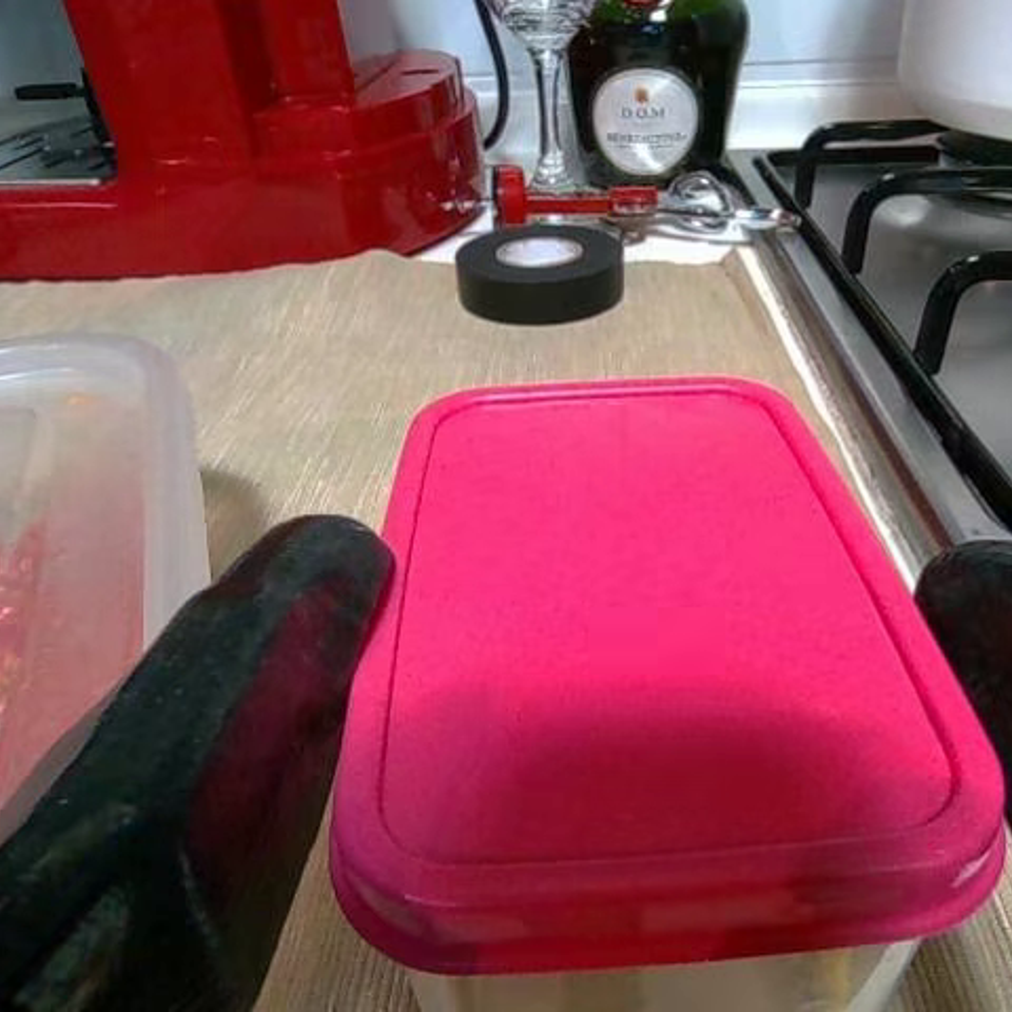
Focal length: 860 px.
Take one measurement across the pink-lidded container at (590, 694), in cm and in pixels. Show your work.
Real size ≈ 5.9 cm
Edge pixels: (351, 694), (962, 694)
Size in pixels = 962 − 351 = 611 px
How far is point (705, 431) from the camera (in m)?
0.127
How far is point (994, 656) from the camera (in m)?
0.086
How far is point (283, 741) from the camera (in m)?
0.073
